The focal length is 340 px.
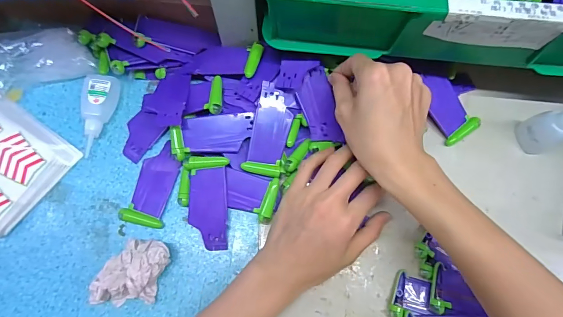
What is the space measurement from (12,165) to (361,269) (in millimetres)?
350

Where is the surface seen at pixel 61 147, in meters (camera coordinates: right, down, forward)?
(-0.223, -0.011, 0.344)

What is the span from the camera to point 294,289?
0.291 m

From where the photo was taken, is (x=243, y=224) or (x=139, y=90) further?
(x=139, y=90)

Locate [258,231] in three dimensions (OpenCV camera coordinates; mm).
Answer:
(-23, 72, 337)

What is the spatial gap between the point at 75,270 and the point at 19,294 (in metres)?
0.053

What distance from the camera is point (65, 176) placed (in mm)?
349

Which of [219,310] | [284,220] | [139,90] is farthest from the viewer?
[139,90]

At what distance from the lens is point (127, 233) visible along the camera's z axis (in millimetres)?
336

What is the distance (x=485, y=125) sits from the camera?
360 mm

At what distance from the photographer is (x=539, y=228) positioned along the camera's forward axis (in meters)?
0.338

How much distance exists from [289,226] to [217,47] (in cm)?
20.9

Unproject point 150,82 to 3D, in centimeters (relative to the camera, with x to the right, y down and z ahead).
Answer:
(-14.6, -8.4, 37.8)

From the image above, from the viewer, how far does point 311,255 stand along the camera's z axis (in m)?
0.291

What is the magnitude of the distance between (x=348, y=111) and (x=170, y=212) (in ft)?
0.655

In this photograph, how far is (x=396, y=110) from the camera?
266mm

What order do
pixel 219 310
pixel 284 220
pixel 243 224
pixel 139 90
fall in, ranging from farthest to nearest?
pixel 139 90
pixel 243 224
pixel 284 220
pixel 219 310

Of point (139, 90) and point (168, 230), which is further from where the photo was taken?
point (139, 90)

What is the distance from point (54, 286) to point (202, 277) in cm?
14.0

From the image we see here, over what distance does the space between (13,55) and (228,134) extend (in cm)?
24.4

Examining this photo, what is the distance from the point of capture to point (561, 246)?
1.089ft

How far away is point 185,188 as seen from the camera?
1.103 ft

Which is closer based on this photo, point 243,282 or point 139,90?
point 243,282
